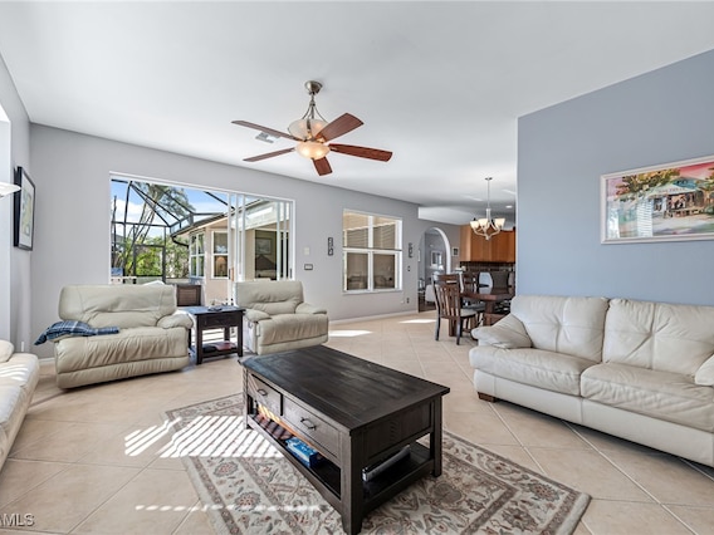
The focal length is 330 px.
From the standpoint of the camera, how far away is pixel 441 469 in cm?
182

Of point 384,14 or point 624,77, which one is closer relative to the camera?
point 384,14

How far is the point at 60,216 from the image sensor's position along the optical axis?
377cm

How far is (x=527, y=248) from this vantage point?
348 centimetres

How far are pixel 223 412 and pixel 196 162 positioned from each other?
365 cm

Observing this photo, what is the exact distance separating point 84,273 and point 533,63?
5.07 m

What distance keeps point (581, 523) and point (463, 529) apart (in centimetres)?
53

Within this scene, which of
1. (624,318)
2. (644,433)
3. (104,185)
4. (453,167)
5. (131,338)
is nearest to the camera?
(644,433)

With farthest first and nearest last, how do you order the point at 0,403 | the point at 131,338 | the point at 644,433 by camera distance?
the point at 131,338 → the point at 644,433 → the point at 0,403

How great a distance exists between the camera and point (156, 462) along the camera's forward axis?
1876mm

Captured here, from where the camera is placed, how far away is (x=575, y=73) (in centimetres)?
273

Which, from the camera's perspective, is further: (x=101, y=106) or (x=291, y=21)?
(x=101, y=106)

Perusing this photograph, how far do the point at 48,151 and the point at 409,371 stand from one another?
472 cm

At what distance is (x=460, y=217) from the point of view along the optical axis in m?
9.96

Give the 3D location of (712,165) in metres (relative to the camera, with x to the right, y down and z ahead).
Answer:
(2.54, -0.74, 2.45)

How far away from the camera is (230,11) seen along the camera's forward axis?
2017mm

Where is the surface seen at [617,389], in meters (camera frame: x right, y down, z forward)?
(1.59, 0.75, 2.07)

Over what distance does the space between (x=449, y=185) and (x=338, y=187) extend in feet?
6.88

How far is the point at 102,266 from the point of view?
4.04m

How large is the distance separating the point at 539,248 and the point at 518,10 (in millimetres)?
2103

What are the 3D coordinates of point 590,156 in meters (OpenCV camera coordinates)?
(2.09, -1.00, 3.05)

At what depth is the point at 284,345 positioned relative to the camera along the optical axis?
4.18 meters
